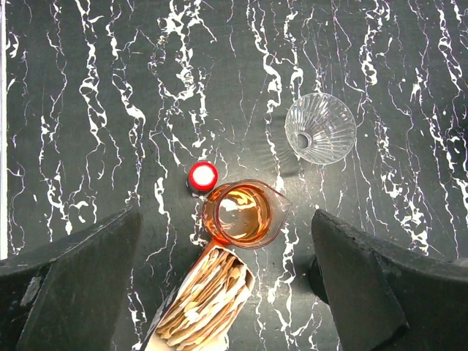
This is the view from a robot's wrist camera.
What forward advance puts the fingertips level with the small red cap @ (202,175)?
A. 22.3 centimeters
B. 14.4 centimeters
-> B
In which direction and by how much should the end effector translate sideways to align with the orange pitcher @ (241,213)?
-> Right by 2.0 centimeters
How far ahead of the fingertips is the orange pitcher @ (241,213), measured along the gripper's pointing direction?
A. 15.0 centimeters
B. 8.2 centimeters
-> A
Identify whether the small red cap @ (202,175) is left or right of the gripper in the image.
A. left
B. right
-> A
